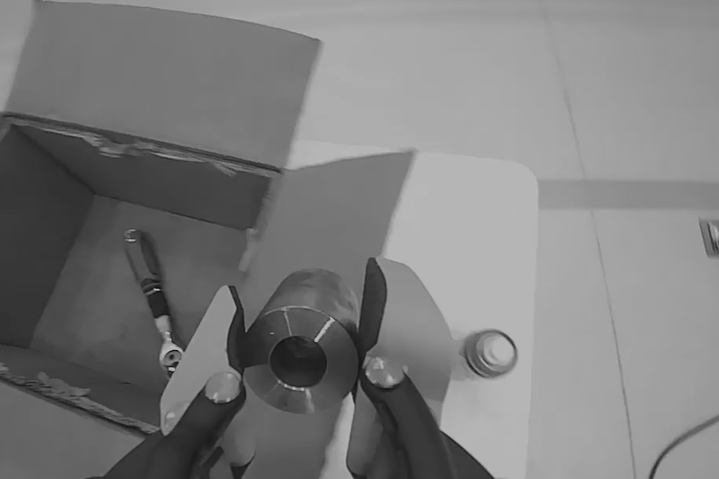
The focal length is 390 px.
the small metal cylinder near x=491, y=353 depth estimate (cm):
33
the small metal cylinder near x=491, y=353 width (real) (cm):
4
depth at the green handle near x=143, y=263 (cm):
47
